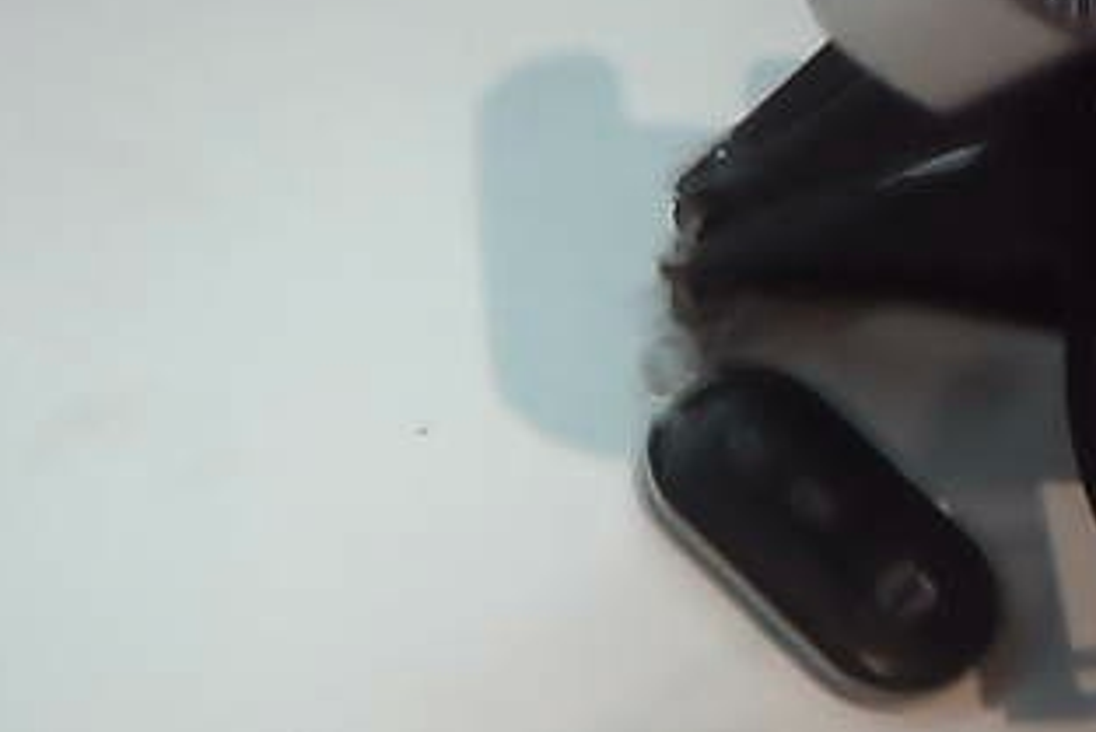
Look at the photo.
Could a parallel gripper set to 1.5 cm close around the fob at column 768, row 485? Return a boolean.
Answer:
False
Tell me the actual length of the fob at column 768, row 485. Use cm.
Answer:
6.7 cm.
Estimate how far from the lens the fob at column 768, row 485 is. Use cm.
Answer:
26.5 cm.
